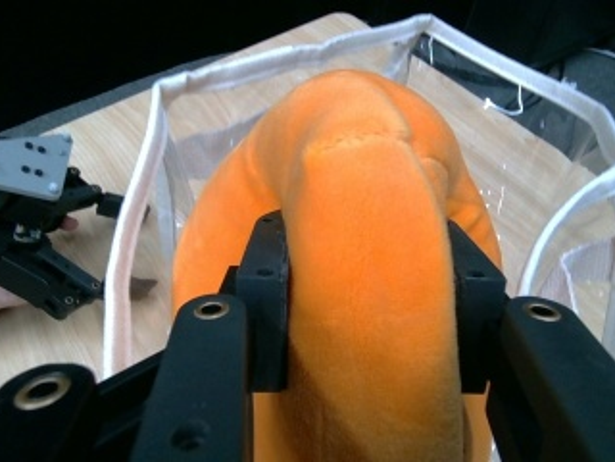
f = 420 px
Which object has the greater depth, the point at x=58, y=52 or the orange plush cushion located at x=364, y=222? The point at x=58, y=52.
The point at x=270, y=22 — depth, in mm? 1559 mm.
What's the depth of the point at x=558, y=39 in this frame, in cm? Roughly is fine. 135 cm.
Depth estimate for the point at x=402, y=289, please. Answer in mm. 69 mm.
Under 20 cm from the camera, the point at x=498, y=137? No.
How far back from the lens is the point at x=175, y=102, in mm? 183 mm.
